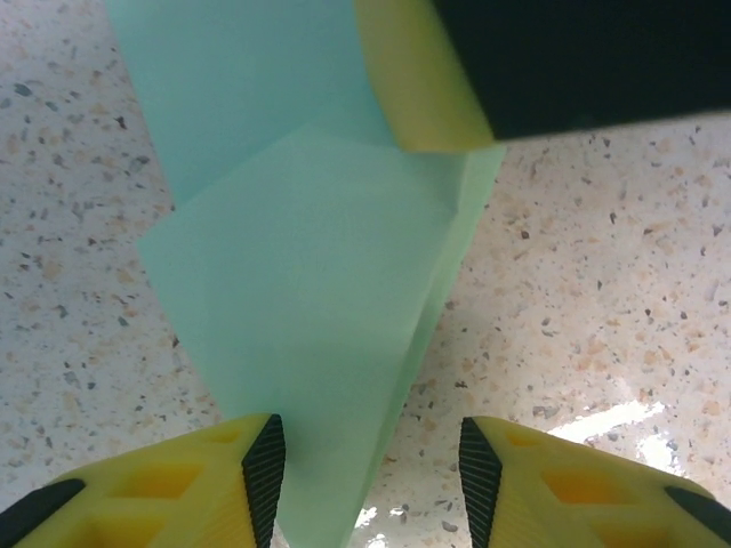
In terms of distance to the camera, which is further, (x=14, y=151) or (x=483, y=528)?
(x=14, y=151)

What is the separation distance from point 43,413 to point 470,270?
0.392 ft

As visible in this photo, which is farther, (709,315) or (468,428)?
(709,315)

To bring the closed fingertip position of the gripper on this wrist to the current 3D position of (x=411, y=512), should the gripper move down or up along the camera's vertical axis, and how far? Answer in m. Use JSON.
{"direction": "down", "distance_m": 0.026}

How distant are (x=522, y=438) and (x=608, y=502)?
0.017 meters

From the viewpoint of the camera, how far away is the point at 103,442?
0.117 meters

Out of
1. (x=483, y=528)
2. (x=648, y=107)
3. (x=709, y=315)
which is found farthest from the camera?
(x=709, y=315)

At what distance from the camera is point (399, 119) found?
7.1 cm

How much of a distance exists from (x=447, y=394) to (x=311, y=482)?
41mm

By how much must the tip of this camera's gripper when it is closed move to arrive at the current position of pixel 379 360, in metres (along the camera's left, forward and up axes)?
(-0.002, 0.019, 0.012)

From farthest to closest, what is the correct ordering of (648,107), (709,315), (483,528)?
(709,315)
(483,528)
(648,107)

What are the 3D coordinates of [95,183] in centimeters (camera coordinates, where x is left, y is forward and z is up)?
(7.2, 11.8, 2.4)

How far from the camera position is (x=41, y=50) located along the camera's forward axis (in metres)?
0.119

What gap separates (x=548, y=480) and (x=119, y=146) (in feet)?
0.410

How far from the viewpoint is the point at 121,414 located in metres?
0.117

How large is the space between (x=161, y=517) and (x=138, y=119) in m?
0.101

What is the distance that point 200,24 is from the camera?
0.117 meters

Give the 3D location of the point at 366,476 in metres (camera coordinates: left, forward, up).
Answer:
(0.000, 0.112, -0.051)

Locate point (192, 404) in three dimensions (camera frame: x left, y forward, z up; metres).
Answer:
(0.045, 0.116, -0.034)

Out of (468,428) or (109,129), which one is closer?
(468,428)

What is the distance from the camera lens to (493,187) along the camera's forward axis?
0.367ft

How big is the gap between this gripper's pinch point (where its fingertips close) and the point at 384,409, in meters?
0.019

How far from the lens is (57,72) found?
11.9 centimetres

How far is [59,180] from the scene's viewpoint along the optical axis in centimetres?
11.9

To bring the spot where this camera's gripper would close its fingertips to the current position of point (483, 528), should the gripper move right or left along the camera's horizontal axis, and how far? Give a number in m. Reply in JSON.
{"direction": "right", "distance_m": 0.019}

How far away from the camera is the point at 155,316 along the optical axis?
0.383ft

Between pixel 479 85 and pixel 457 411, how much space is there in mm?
91
